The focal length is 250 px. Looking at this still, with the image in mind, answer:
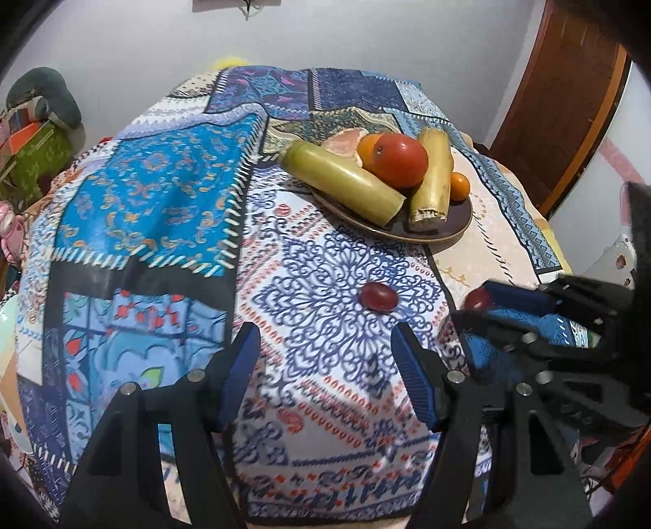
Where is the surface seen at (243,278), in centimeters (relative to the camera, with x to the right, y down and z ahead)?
(-6.2, 1.2, 18.0)

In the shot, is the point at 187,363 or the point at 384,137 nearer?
the point at 187,363

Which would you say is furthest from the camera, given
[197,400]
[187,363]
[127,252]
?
[127,252]

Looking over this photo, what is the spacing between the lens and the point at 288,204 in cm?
22.2

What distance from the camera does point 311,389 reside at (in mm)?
140

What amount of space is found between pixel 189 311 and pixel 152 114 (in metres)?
0.389

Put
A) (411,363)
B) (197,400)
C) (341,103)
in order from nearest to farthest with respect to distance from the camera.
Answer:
(197,400) → (411,363) → (341,103)

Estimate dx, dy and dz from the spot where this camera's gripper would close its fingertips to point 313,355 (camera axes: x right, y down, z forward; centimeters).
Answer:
(-0.8, 2.6, 2.5)

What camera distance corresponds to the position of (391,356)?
15.9 cm

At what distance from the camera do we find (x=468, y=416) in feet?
0.177

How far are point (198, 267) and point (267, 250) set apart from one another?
58mm

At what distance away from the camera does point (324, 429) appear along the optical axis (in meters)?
0.124

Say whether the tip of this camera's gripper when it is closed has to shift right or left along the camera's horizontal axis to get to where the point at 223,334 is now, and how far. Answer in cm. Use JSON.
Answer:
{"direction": "left", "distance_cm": 6.7}

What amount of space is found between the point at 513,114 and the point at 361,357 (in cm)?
234.6

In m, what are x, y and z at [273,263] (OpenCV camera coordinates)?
(-0.040, 0.001, 0.187)

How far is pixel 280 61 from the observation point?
941 mm

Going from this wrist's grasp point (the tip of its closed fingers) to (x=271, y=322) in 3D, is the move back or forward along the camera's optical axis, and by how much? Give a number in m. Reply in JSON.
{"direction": "forward", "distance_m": 0.033}

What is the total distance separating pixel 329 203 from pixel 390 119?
30.6 cm

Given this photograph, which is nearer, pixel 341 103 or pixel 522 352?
pixel 522 352

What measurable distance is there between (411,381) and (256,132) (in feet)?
1.066

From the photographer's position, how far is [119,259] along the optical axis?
0.163 metres

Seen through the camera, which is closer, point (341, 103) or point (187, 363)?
point (187, 363)

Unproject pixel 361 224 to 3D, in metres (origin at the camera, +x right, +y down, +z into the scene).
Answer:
(0.029, -0.031, 0.202)

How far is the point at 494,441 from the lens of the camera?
52mm

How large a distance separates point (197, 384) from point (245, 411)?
0.064 metres

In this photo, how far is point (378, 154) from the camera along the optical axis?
190mm

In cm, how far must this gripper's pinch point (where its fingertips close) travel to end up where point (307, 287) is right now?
5.8
